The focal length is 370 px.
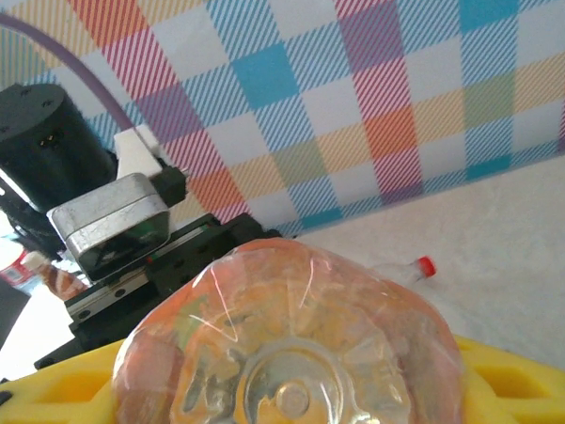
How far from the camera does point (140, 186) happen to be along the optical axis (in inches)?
6.26

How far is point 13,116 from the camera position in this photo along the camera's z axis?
0.669 ft

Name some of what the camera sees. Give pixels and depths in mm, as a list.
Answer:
- checked wall [365, 97]: 619 mm

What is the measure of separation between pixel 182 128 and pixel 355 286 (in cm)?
61.2

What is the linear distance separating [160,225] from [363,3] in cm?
50.1

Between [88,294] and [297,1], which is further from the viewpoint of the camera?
[297,1]

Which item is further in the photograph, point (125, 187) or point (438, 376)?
point (125, 187)

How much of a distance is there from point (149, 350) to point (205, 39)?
561 mm

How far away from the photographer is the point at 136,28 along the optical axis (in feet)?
1.747

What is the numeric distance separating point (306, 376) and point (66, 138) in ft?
0.661

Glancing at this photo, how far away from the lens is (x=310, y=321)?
0.071 metres

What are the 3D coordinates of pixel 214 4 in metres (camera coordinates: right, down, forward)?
(-0.096, -0.294, 0.518)

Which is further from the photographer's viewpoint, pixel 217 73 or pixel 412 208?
pixel 412 208

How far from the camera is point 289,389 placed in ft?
0.224

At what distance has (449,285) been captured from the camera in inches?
21.24

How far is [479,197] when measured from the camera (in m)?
0.637

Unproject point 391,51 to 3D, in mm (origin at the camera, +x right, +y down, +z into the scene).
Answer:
(170, -251, 572)

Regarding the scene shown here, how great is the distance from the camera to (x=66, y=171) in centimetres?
21.3
